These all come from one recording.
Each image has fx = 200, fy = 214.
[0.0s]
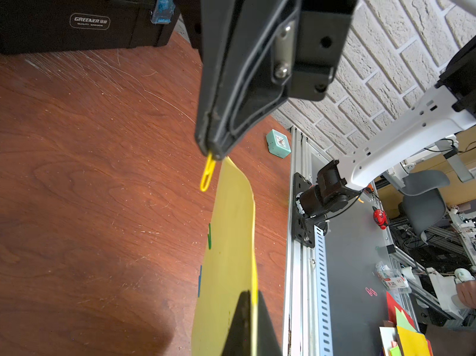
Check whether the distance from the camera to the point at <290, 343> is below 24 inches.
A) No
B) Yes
B
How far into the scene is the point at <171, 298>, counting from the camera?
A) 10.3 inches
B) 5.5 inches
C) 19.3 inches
A
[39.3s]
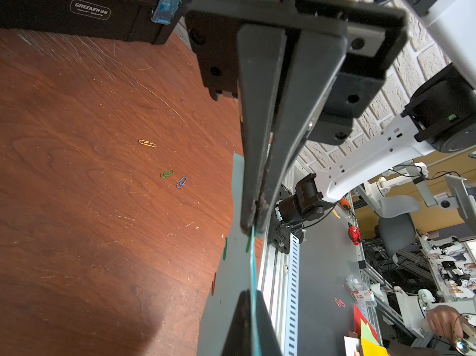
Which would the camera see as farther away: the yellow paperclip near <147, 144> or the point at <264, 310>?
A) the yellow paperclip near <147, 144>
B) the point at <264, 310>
A
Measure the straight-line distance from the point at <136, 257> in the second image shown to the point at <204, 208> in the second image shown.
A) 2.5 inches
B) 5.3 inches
B
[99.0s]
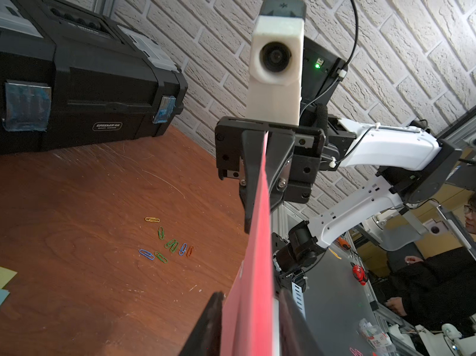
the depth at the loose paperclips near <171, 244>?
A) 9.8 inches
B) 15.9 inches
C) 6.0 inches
B
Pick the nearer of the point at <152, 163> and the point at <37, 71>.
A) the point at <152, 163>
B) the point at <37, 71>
B
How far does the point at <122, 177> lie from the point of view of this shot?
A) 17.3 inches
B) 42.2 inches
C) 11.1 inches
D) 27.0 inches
A
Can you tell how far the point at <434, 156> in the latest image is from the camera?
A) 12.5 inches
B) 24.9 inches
A
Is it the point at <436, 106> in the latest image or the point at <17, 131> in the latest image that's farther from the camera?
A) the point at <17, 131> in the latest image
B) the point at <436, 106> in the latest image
B
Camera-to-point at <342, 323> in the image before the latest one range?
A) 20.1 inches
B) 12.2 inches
A
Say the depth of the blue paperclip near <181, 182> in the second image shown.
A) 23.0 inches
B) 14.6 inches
B
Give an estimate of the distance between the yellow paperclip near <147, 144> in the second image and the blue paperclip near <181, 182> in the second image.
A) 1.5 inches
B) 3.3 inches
B
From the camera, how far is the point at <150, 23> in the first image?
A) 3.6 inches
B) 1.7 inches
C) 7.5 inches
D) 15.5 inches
D
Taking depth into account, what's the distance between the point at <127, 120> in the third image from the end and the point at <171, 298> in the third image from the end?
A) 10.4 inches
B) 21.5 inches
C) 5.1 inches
A
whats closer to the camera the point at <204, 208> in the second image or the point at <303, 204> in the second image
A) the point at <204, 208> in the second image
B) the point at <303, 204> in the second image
A
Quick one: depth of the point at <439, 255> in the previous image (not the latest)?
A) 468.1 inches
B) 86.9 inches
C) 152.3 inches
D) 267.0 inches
B
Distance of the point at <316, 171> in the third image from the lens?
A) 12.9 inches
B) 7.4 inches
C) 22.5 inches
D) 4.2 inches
B
